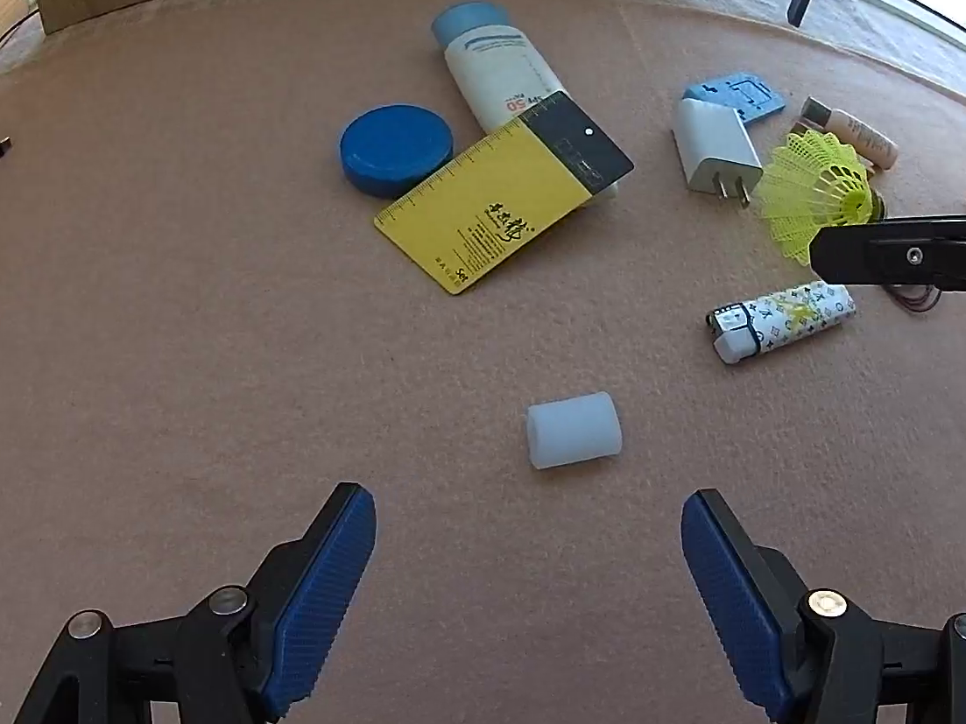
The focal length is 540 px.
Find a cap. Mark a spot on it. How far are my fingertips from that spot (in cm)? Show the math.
Where the fingertips would meet: pixel (529, 489), depth ≈ 13.1 cm
Cap: pixel (572, 431), depth ≈ 17.4 cm
Ahead = object depth − fingertip depth = 17.4 − 13.1 = 4.3 cm
Right of the fingertips ≈ 1.4 cm
Down from the fingertips ≈ -0.8 cm
Total distance = √(ahead² + right² + down²) = √(4.3² + 1.4² + (-0.8)²) = 4.6 cm
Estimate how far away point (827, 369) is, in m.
0.216
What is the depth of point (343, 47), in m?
0.266
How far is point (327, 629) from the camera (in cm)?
8.2
